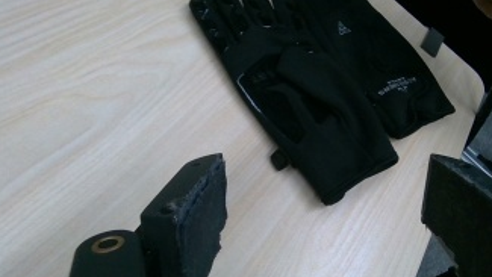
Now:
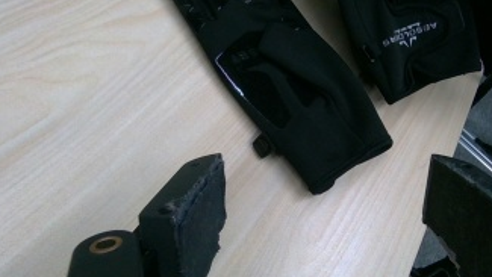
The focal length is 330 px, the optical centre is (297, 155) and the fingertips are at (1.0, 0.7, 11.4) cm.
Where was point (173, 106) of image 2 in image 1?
[199, 121]
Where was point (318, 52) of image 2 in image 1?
[330, 73]
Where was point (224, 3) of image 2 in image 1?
[246, 28]
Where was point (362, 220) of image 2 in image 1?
[370, 230]
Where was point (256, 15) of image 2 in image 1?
[274, 40]
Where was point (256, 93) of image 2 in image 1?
[273, 110]
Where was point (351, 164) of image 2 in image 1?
[361, 177]
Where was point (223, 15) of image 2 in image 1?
[244, 40]
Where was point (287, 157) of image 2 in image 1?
[302, 170]
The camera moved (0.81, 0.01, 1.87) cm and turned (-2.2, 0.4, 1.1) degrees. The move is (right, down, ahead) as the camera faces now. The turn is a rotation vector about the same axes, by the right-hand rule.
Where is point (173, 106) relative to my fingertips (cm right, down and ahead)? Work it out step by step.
Same point in image 1: (199, 121)
Lens distortion: small
Corrected for the turn = (199, 121) rotated by (2.2, -0.4, -1.1) degrees = (195, 110)
Parallax in x = 195 - 173 = 22 px
Pixels from centre = 195 - 297 = -102 px
Depth = (focal length * move right - pixels from centre * move ahead) / parallax = (330 * 0.81 - (-102) * 1.87) / 22 = (267.3 - (-190.74)) / 22 = 458.04 / 22 = 20.8 cm
Right of the camera = (x - centre x) * depth / focal length = (173 - 297) * 20.8 / 330 = -7.8 cm
Down from the camera = (y - centre y) * depth / focal length = (106 - 155) * 20.8 / 330 = -3.1 cm
Offset = (right, down, depth) - fingertips = (-7.8, -3.1, 20.8) - (1.0, 0.7, 11.4) = (-8.8, -3.8, 9.4) cm
Between the fingers? no
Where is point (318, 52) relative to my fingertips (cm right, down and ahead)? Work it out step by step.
Same point in image 1: (330, 73)
Lens distortion: small
Corrected for the turn = (330, 73) rotated by (2.2, -0.4, -1.1) degrees = (326, 59)
Parallax in x = 326 - 318 = 8 px, too small to triangulate
Depth by eye ~ 24.7 cm
Right of the camera = (x - centre x) * depth / focal length = (318 - 297) * 24.7 / 330 = 1.6 cm
Down from the camera = (y - centre y) * depth / focal length = (52 - 155) * 24.7 / 330 = -7.7 cm
Offset = (right, down, depth) - fingertips = (1.6, -7.7, 24.7) - (1.0, 0.7, 11.4) = (0.6, -8.4, 13.3) cm
Between the fingers? no
